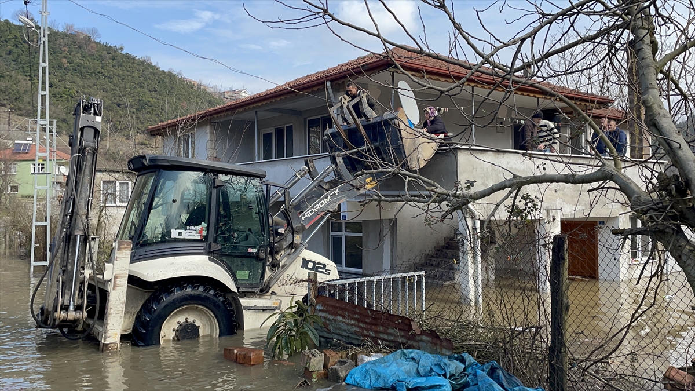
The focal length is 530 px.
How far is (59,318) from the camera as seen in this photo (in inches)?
260

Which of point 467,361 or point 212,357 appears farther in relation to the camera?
point 212,357

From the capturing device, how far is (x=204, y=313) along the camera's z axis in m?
7.78

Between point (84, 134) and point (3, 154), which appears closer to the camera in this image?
point (84, 134)

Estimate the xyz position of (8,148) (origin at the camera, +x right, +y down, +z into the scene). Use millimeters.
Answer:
(-28031, -3933, 44094)

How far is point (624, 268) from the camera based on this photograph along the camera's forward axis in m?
15.7

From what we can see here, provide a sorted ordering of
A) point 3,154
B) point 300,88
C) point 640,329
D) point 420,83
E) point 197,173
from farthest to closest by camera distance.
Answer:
point 3,154
point 300,88
point 640,329
point 197,173
point 420,83

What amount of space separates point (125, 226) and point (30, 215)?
16.9 meters

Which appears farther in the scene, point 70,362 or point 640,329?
point 640,329

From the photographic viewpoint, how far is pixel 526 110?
65.6ft

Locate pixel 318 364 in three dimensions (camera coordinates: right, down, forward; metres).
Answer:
(-0.33, 1.90, 6.01)

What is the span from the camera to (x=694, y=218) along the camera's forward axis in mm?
3592

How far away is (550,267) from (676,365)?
3984 mm

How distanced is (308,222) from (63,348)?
4.11 meters

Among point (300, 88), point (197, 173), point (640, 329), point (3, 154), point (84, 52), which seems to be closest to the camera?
point (197, 173)

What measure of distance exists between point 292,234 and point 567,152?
955 cm

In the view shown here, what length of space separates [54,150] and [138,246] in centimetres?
1474

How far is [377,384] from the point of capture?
545 centimetres

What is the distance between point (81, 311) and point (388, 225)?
9.10m

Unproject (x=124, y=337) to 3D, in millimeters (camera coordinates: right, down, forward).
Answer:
(-3310, 2112, 7895)

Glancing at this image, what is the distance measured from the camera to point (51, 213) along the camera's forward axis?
22500 millimetres

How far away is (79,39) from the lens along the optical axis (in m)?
57.9

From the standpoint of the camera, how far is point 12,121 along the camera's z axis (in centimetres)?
5091
